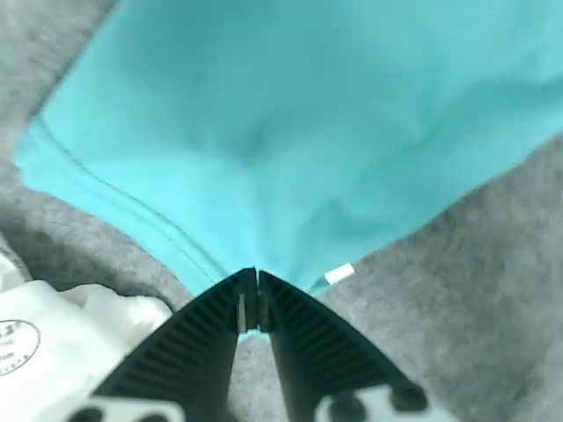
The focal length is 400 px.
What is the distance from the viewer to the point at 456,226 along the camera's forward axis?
187mm

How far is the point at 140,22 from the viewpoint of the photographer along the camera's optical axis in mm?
156

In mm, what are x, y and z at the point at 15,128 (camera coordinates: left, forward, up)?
(115, 173, 36)

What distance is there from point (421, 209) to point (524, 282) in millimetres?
68

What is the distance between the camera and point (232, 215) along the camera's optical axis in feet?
0.579

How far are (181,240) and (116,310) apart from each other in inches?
1.97

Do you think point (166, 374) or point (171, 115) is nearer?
point (166, 374)

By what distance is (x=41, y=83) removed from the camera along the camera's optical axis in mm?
165

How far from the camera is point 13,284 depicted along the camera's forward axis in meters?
0.170

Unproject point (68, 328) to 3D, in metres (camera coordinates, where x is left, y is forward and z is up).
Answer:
(0.090, 0.169, -0.049)

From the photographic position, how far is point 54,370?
0.162 metres

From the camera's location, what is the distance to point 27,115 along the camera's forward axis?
171 millimetres

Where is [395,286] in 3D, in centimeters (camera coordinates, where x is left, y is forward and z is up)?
(-5.8, 20.0, -3.7)

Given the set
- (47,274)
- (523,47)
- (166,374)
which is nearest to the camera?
(166,374)

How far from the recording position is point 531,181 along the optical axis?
0.179m

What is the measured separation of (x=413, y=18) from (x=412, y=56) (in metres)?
0.014

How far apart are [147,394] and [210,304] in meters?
0.033

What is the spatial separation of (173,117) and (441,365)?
0.188 meters

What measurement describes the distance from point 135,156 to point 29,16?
6.7cm

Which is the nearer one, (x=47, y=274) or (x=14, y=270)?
(x=14, y=270)

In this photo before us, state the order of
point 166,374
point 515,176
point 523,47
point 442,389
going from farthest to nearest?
point 442,389 > point 515,176 > point 523,47 > point 166,374

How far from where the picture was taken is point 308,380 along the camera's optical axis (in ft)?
0.283

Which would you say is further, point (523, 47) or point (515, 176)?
point (515, 176)
